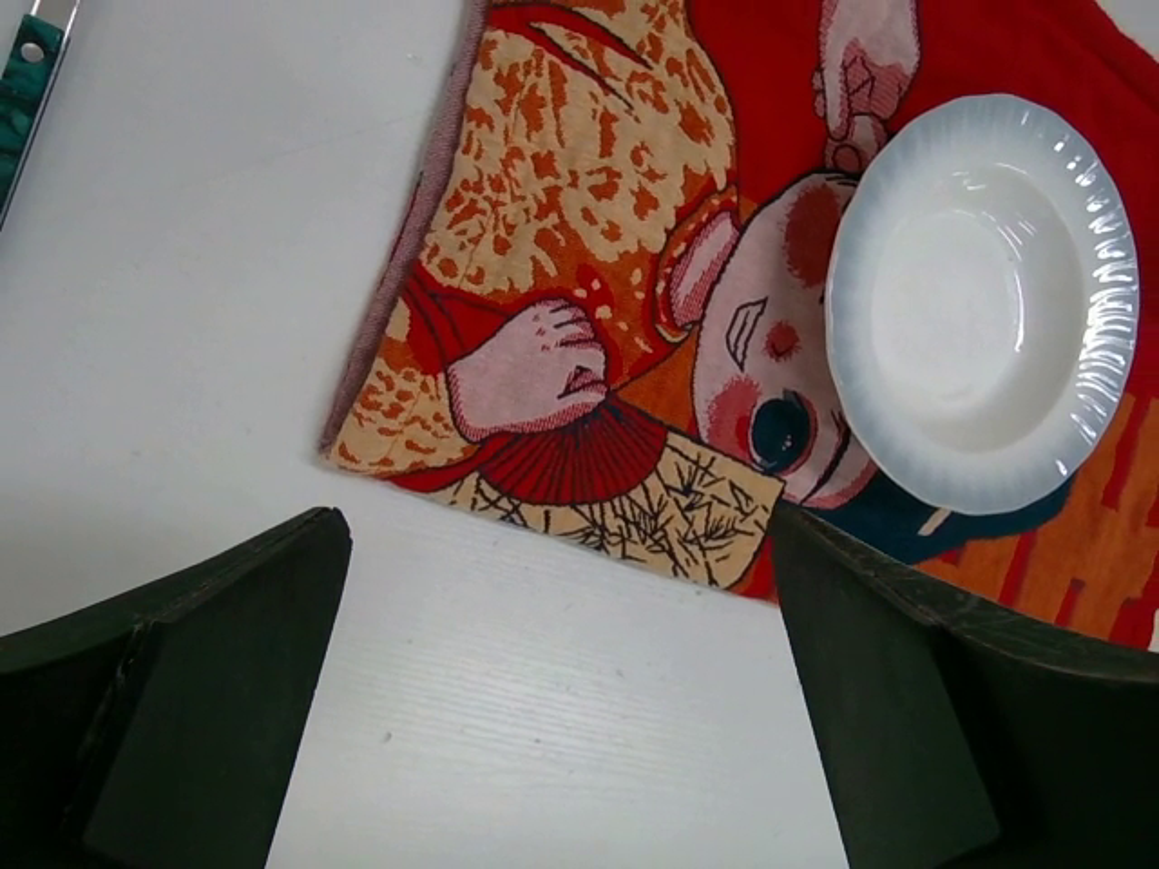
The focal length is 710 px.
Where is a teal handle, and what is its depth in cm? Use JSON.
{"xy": [29, 67], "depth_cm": 24.4}
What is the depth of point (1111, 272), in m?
0.382
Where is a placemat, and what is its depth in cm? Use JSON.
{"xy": [589, 366], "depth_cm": 32.1}
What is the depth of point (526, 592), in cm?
33.1
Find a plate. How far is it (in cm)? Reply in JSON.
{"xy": [984, 288], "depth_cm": 38.6}
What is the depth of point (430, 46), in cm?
29.2
